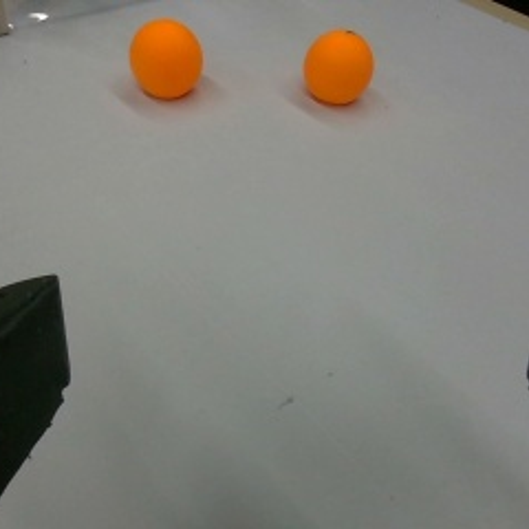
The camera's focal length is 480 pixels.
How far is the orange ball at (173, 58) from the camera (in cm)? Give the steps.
Actual span: about 3.7 cm
Opposite edges: (131, 58), (201, 58)
Apparent span = 201 - 131 = 70 px
Distance = focal length * actual span / apparent span = 480 * 3.7 / 70 = 25.4 cm
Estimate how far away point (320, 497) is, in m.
0.142
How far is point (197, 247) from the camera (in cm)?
20.0
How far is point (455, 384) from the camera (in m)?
0.170
